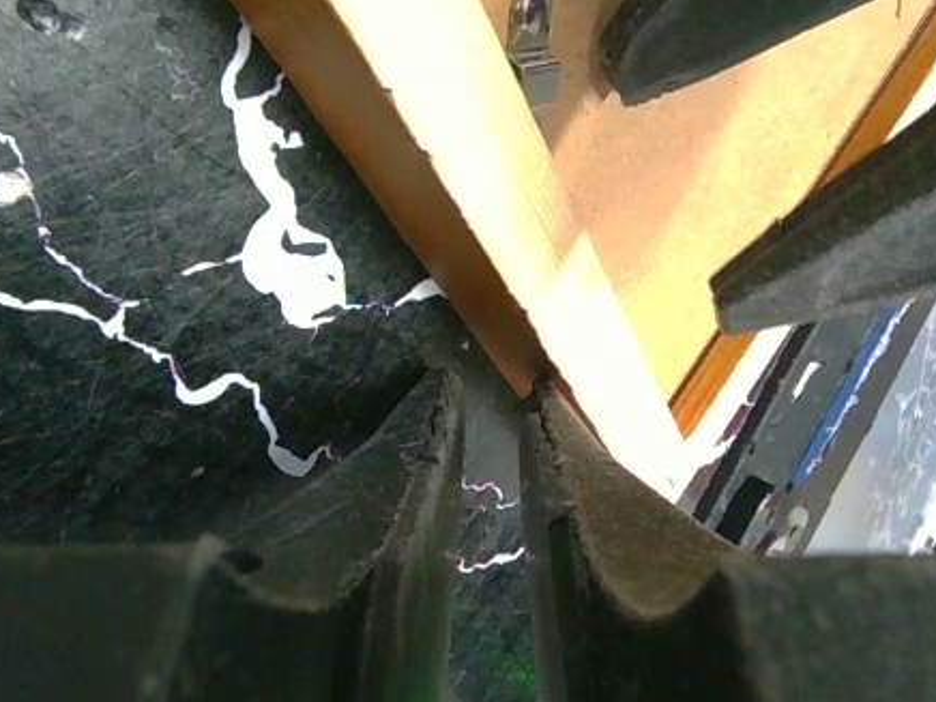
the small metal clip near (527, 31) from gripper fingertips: 6 centimeters
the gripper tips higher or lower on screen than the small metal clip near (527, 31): lower
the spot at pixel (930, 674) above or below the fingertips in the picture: below
